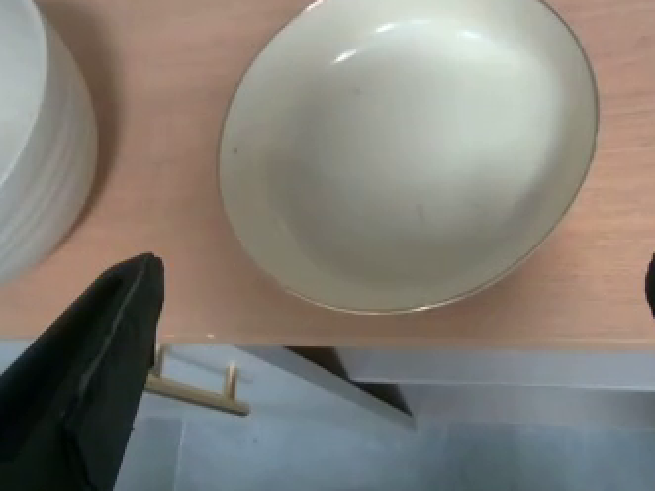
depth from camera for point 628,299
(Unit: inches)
9.3in
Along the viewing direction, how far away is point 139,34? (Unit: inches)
15.2in
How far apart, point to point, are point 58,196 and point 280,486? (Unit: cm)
85.2cm
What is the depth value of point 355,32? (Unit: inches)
12.1in
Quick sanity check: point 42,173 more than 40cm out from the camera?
nope
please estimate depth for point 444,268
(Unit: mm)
263mm
